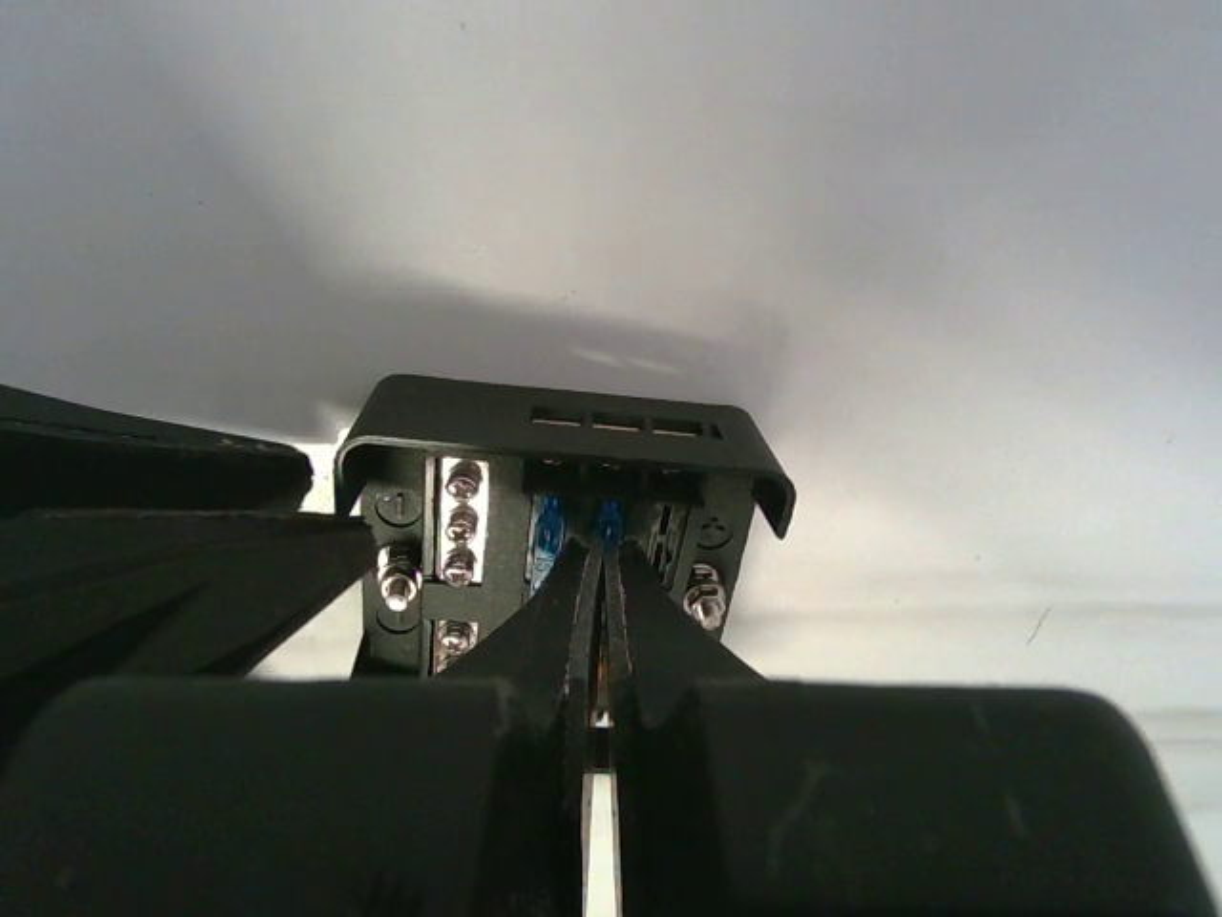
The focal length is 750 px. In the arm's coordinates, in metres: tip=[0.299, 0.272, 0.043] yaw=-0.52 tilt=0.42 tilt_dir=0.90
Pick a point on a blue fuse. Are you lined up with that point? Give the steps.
Blue fuse: at (548, 526)
Spot straight below the gripper: (586, 525)
Gap right in the image ~ -0.007 m
Gap up in the image ~ 0.000 m
Image right, in the arm's axes = (cos(yaw), sin(yaw)) = (cos(-0.52), sin(-0.52)) = (0.868, -0.497)
Image up, in the arm's axes = (-sin(yaw), cos(yaw)) = (0.497, 0.868)
Move = gap right * image right + gap up * image up = -0.007 * (0.868, -0.497) + 0.000 * (0.497, 0.868) = (-0.006, 0.003) m
Goal = tip + move = (0.299, 0.272) + (-0.006, 0.003) = (0.293, 0.275) m
Distance to move = sqrt((-0.006)**2 + 0.003**2) = 0.007 m
Lined up (within 0.02 m)? 0.007 < 0.02, so yes
